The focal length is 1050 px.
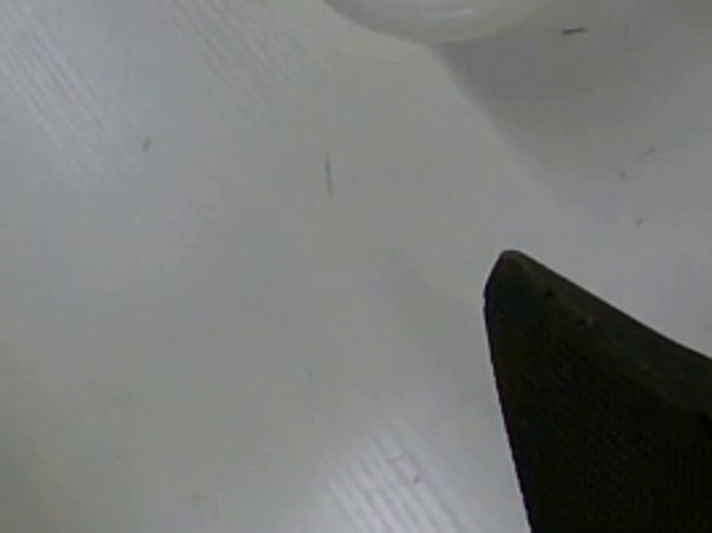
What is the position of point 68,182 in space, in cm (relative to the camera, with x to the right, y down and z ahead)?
(-11.4, -3.3, 40.5)

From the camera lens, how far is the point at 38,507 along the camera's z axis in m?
0.438

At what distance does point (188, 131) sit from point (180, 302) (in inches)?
2.62

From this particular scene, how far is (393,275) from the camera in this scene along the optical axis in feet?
1.259

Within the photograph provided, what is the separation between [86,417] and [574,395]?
1.106ft

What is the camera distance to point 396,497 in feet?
1.316

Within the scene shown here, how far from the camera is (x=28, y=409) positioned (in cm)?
43.0

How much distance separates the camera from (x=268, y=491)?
41.3 cm

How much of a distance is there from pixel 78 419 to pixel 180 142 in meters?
0.124

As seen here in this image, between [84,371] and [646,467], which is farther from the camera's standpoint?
[84,371]

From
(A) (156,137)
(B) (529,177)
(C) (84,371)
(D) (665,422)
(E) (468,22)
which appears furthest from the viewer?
(C) (84,371)

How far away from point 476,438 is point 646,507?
11.52 inches

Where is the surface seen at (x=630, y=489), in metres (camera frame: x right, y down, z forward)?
(0.025, 0.020, 0.104)

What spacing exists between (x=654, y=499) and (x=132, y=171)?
0.325 m

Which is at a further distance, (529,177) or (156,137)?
(156,137)

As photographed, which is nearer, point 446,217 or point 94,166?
point 446,217

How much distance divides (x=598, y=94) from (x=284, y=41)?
0.110 metres

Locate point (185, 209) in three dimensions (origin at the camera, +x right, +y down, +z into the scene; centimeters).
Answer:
(-6.5, -2.2, 39.6)

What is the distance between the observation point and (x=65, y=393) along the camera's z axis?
0.425 metres

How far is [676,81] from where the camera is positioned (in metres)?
0.350

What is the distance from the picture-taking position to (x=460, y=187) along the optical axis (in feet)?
1.220

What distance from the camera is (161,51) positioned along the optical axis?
0.385 m

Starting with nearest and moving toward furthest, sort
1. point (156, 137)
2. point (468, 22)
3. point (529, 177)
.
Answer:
point (468, 22) < point (529, 177) < point (156, 137)
